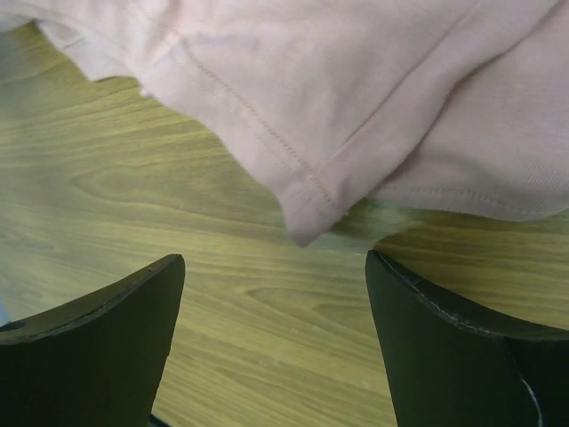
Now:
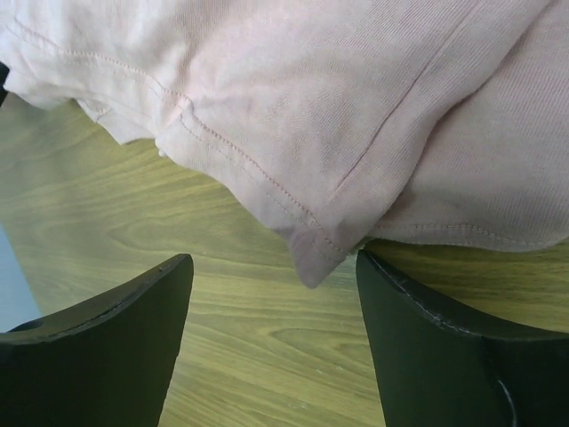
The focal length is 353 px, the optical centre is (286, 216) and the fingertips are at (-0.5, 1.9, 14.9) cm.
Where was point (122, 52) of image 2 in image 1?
out of view
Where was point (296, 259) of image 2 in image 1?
[288, 217]
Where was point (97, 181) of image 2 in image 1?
[58, 121]
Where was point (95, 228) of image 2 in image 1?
[54, 174]
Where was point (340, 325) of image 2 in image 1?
[321, 286]
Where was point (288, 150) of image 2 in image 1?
[294, 99]
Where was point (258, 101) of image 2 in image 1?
[265, 42]
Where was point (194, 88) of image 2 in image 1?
[187, 22]
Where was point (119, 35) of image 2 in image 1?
out of view
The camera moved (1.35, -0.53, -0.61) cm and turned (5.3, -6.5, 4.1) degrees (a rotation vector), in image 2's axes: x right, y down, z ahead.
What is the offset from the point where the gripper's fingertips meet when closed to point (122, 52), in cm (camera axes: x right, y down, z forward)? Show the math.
Same point in image 1: out of view, so can't triangulate
Depth by eye: about 17.1 cm
Right of the camera: about -8.1 cm
Down from the camera: about -8.0 cm
Offset = (right, down, depth) - fingertips = (-8.1, -8.0, 17.1) - (-0.5, 1.9, 14.9) = (-7.6, -9.9, 2.2) cm
If I closed now, would that point be between the fingertips? no
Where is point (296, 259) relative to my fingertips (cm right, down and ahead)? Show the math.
Same point in image 1: (288, 217)
Lens distortion: small
Without the rotation = (288, 217) rotated by (-5.3, 6.5, -4.1) degrees = (330, 248)
Shift in x = 330 - 296 = 34 px
Pixels from centre = 330 - 286 = 44 px
Depth = (focal length * move right - pixels from centre * move ahead) / shift = (353 * 1.35 - 44 * (-0.61)) / 34 = (476.55 - (-26.84)) / 34 = 503.39 / 34 = 14.8 cm
Right of the camera = (x - centre x) * depth / focal length = (296 - 286) * 14.8 / 353 = 0.4 cm
Down from the camera = (y - centre y) * depth / focal length = (259 - 216) * 14.8 / 353 = 1.8 cm
Offset = (right, down, depth) - fingertips = (0.4, 1.8, 14.8) - (-0.5, 1.9, 14.9) = (0.9, -0.1, -0.1) cm
If I closed now, would that point be between the fingertips? yes
